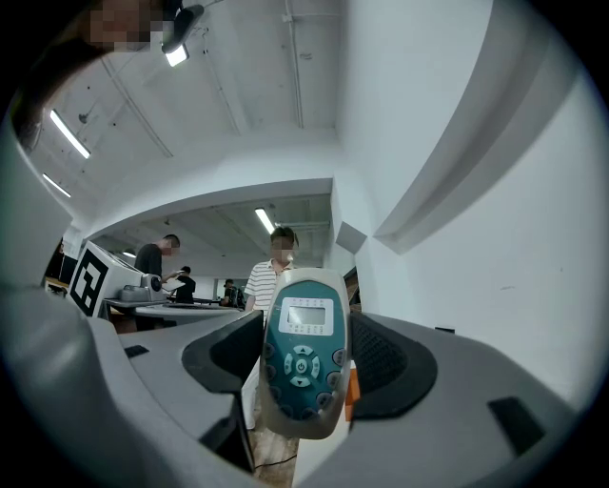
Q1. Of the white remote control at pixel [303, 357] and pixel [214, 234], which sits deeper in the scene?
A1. pixel [214, 234]

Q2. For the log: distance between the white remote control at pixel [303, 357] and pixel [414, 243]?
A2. 0.850 m

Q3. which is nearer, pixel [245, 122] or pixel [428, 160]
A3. pixel [428, 160]

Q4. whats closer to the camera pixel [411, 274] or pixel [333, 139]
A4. pixel [411, 274]

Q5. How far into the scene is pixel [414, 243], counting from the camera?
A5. 0.676 m

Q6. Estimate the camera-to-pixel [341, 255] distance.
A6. 2.267 m

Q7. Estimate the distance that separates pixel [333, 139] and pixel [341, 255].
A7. 1.668 m

